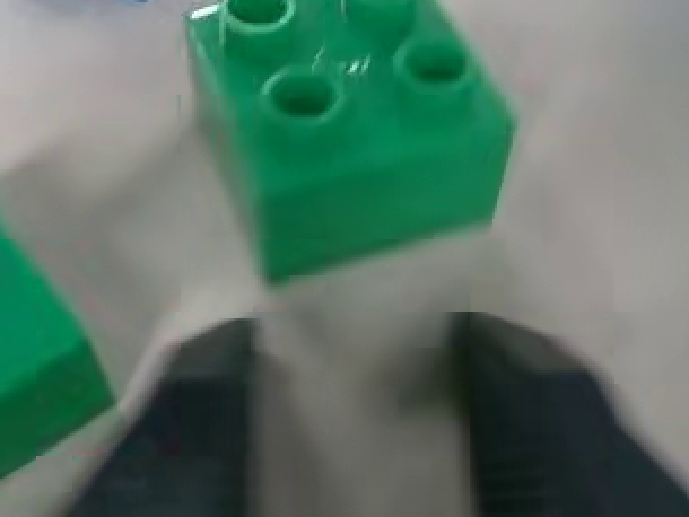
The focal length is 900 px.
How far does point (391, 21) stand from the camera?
10.1 centimetres

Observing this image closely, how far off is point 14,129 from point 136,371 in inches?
1.71

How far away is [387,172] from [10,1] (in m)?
0.076

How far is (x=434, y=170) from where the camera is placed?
102mm

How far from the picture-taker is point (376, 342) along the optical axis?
0.348 ft

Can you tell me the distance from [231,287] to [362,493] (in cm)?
3.0

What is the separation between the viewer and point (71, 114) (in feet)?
0.410

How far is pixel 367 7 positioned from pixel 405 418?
0.046 metres

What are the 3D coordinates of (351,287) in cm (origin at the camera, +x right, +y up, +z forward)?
(0.1, -0.4, 11.0)

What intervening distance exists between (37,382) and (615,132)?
0.085m

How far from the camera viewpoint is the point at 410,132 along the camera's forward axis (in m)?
0.100

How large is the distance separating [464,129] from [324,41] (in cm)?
1.9

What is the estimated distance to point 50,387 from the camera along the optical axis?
88 mm

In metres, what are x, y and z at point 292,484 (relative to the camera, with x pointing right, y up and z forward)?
(-0.006, -0.024, 0.095)

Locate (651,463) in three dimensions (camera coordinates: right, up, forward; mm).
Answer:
(25, -17, 73)

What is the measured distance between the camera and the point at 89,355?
0.292 ft

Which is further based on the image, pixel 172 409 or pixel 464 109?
pixel 464 109

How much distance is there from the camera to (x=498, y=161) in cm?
10.5

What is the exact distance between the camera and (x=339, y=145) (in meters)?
0.099

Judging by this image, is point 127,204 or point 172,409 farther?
point 127,204
